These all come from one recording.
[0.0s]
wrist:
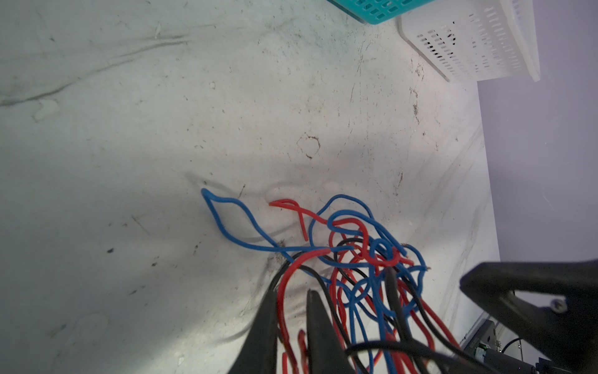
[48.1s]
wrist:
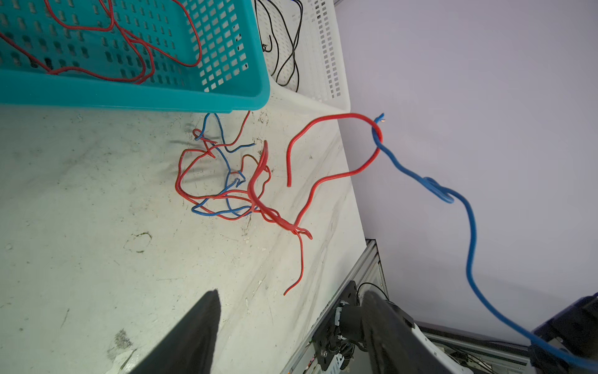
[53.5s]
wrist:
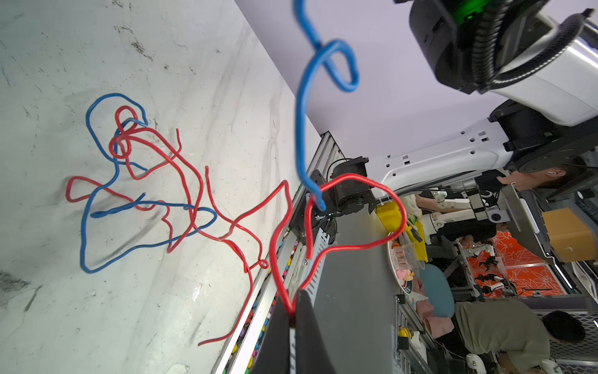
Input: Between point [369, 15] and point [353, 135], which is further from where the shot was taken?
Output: Point [353, 135].
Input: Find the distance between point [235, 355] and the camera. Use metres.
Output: Approximately 0.260 meters.
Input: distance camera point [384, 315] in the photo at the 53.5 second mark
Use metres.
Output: Approximately 0.583 meters.
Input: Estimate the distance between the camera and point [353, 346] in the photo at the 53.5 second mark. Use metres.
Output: Approximately 0.435 meters.
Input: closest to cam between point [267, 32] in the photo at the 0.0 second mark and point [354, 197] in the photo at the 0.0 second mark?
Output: Point [267, 32] in the photo at the 0.0 second mark.
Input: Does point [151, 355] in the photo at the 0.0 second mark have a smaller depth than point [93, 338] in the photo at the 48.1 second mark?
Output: Yes.
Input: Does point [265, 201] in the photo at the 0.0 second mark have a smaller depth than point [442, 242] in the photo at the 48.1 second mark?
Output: Yes.
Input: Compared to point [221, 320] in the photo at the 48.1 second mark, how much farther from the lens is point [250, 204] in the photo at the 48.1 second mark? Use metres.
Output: Approximately 0.063 meters.
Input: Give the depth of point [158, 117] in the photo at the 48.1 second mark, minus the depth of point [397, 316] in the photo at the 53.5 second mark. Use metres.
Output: -0.390 meters.
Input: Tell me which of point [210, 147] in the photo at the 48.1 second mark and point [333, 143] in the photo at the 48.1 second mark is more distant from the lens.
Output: Point [333, 143] in the photo at the 48.1 second mark.
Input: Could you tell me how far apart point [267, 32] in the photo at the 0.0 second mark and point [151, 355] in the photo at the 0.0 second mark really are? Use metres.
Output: Approximately 0.205 meters.
